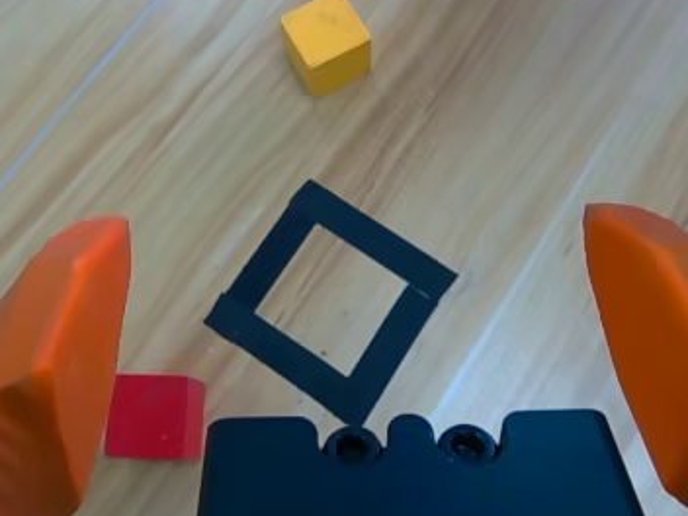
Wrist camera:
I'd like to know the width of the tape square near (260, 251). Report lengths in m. 0.101 metres
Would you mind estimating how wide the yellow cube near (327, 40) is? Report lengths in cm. 4.7 centimetres
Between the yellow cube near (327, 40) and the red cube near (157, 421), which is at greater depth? the yellow cube
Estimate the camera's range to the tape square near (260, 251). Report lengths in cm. 43.9 centimetres
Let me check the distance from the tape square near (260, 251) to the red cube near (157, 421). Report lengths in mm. 112 millimetres
